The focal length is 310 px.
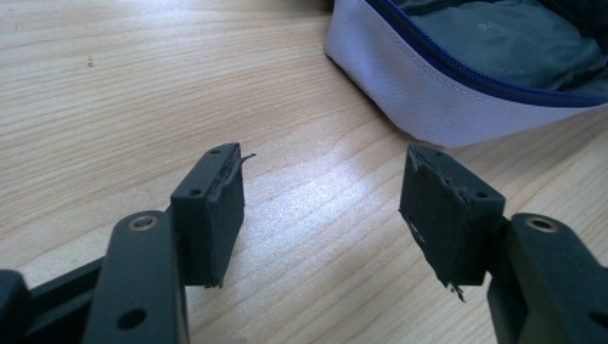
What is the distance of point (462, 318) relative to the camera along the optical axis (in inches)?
4.64

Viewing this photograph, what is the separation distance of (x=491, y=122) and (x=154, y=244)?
5.49 inches

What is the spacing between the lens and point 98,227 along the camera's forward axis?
108mm

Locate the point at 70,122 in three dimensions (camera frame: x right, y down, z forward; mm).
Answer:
(-94, -20, 125)

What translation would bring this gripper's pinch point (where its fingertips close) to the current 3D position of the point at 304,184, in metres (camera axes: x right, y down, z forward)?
(-0.004, 0.010, 0.025)

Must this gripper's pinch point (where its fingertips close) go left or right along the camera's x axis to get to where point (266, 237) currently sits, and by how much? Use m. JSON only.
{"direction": "left", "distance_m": 0.019}

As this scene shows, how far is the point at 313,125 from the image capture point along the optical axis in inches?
5.89

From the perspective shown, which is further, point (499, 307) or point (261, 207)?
point (261, 207)

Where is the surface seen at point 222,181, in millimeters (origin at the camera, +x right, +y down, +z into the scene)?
(-21, 2, 81)

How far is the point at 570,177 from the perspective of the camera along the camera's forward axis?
6.67 inches

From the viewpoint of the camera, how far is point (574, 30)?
0.772 ft

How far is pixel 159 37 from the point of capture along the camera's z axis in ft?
0.516

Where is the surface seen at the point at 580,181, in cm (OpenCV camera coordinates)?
(15.1, 0.5, 16.9)

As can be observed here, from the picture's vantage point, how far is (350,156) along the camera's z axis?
0.476 feet

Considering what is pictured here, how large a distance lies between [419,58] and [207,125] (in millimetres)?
94

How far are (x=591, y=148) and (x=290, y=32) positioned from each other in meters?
0.193

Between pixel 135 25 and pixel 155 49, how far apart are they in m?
0.021

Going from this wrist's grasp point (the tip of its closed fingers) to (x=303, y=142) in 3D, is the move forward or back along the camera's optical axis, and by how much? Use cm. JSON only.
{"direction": "forward", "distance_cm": 3.6}

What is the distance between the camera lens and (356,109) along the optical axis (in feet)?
0.527

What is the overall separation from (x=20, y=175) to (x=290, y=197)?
0.321ft

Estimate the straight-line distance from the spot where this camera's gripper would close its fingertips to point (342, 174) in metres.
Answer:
0.034

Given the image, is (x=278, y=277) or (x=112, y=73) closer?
(x=278, y=277)

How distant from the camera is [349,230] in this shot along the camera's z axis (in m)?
0.127

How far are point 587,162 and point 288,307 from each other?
19.0 cm

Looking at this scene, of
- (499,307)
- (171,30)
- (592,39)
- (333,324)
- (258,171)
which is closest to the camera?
(499,307)

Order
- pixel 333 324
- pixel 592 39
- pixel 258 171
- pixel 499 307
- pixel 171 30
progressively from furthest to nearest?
pixel 592 39
pixel 171 30
pixel 258 171
pixel 333 324
pixel 499 307

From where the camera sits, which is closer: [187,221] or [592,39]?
[187,221]
